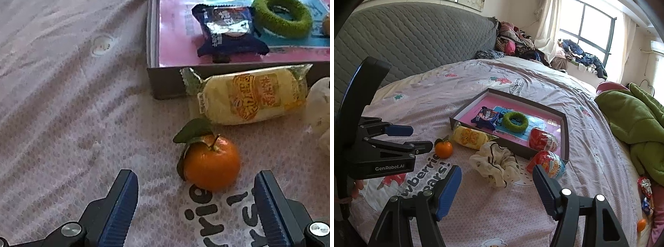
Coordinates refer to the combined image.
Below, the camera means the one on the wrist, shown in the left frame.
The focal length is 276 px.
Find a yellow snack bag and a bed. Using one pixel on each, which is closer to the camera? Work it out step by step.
Yellow snack bag: pixel (254, 99), depth ~ 20.3 cm
Bed: pixel (25, 76), depth ~ 23.8 cm
Compare the depths: 20.3 < 23.8
Closer: yellow snack bag
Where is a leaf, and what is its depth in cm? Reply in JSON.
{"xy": [194, 131], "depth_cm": 19.1}
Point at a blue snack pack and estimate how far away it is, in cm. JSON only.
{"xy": [227, 28], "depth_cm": 25.3}
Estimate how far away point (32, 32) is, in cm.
28.4
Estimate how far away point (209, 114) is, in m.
0.20
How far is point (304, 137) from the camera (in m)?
0.20
